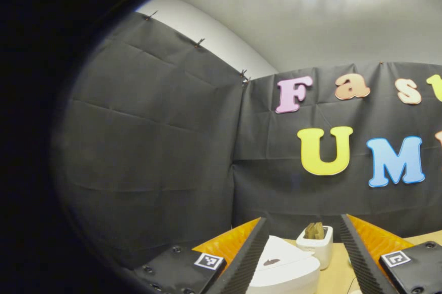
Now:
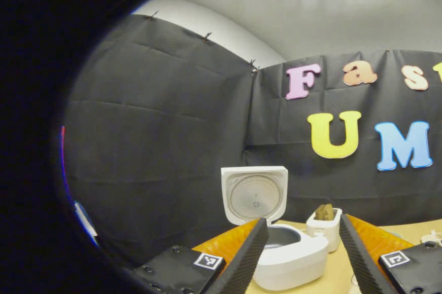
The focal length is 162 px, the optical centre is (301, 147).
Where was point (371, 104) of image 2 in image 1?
[363, 119]
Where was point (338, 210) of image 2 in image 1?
[329, 228]
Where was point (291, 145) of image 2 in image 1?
[280, 160]
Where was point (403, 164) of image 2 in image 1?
[395, 180]
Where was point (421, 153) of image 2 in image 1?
[413, 169]
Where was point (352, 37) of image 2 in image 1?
[345, 50]
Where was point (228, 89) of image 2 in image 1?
[218, 99]
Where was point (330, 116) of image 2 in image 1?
[321, 131]
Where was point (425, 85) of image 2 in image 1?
[418, 99]
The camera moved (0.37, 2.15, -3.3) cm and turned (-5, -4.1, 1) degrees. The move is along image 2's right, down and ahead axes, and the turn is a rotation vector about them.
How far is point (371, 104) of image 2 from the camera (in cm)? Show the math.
Match in image 1: (363, 119)
Lens distortion: too large to triangulate
Estimated depth ≈ 95.7 cm
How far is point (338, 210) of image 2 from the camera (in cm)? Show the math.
Match in image 1: (329, 228)
Lens distortion: too large to triangulate
Estimated depth ≈ 72.8 cm
